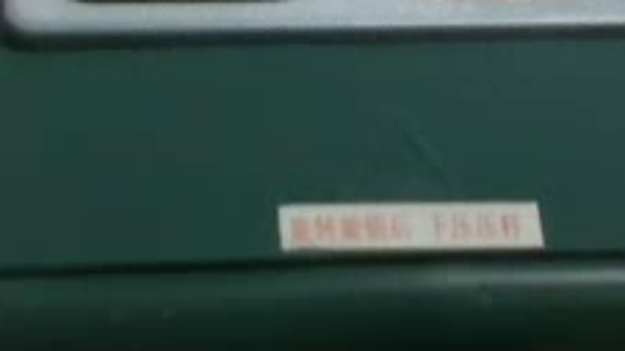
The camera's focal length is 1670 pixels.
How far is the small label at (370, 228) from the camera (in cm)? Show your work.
Real size ≈ 3.1 cm
Opposite edges: (277, 228), (540, 228)
Apparent size = 540 - 277 = 263 px
Distance = focal length * real size / apparent size = 1670 * 3.1 / 263 = 19.7 cm
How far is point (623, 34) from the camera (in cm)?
21.5
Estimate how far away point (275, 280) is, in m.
0.193
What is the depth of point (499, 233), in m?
0.197
